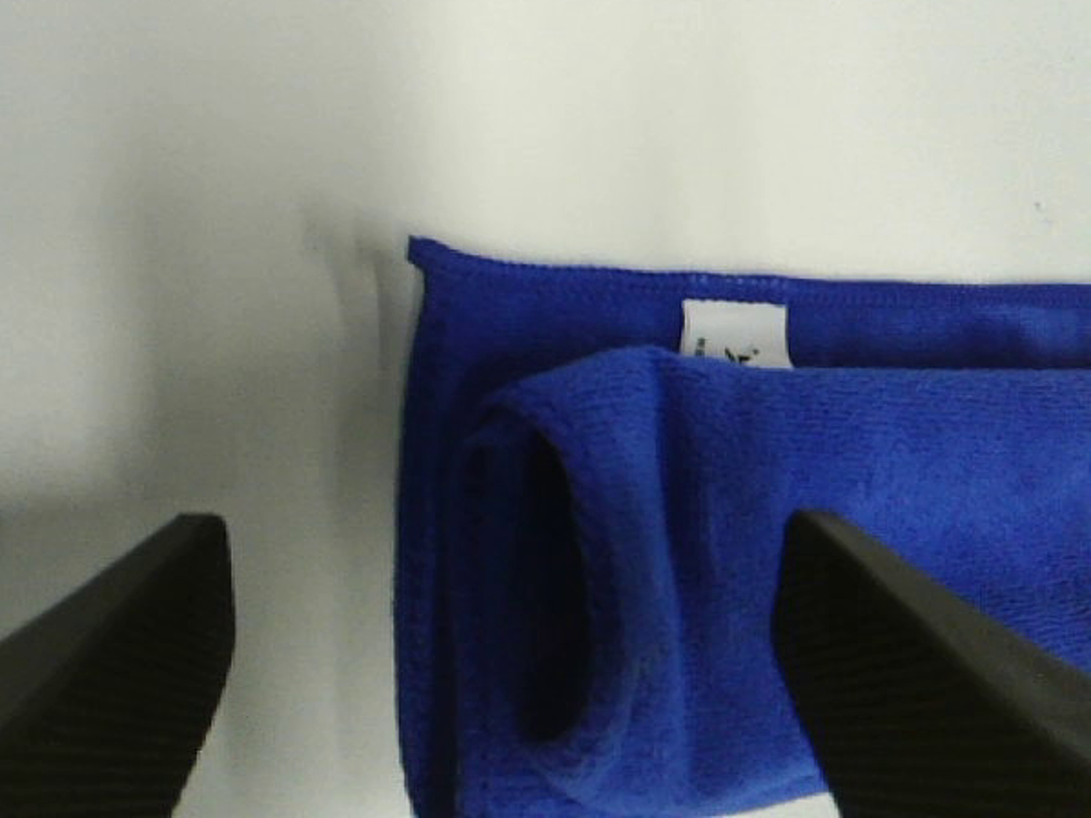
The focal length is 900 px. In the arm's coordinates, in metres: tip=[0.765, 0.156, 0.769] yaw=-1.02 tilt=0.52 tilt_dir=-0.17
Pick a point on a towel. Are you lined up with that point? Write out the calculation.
Towel: pixel (691, 562)
Going straight down, the gripper lands at: (446, 540)
Gap right in the picture ≈ 0.040 m
Gap up in the picture ≈ -0.004 m
Picture right, in the arm's axes = (cos(yaw), sin(yaw)) = (cos(-1.02), sin(-1.02)) = (0.523, -0.852)
Picture up, in the arm's axes = (-sin(yaw), cos(yaw)) = (0.852, 0.523)
Move = gap right · picture right + gap up · picture up = 0.040 · (0.523, -0.852) + (-0.004) · (0.852, 0.523) = (0.018, -0.036) m
Target = tip + move = (0.765, 0.156) + (0.018, -0.036) = (0.783, 0.120) m
Distance to move = √(0.018² + (-0.036)²) = 0.040 m
Lined up (within 0.02 m)? 0.040 ≥ 0.02, so no
